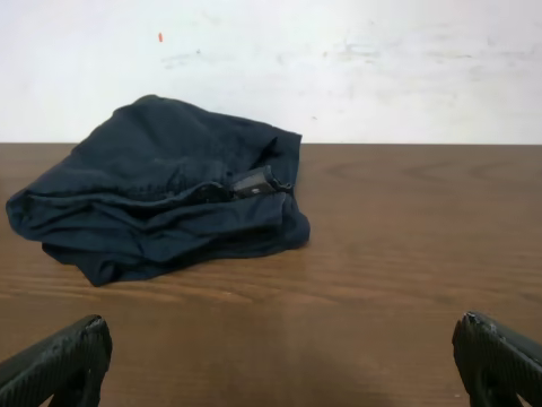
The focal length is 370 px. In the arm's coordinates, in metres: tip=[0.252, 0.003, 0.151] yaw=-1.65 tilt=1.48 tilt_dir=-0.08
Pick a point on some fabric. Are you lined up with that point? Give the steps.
Fabric: at (164, 198)
Spot straight below the gripper: below the picture
Error right in the picture ≈ -0.103 m
Error up in the picture ≈ 0.208 m
Picture right, in the arm's axes = (cos(yaw), sin(yaw)) = (cos(-1.65), sin(-1.65)) = (-0.079, -0.997)
Picture up, in the arm's axes = (-sin(yaw), cos(yaw)) = (0.997, -0.079)
Move = error right × picture right + error up × picture up = -0.103 × (-0.079, -0.997) + 0.208 × (0.997, -0.079) = (0.216, 0.086) m
Goal = tip + move = (0.252, 0.003) + (0.216, 0.086) = (0.468, 0.089) m
Distance to move = √(0.216² + 0.086²) = 0.232 m
Lined up (within 0.02 m)? 0.232 ≥ 0.02, so no
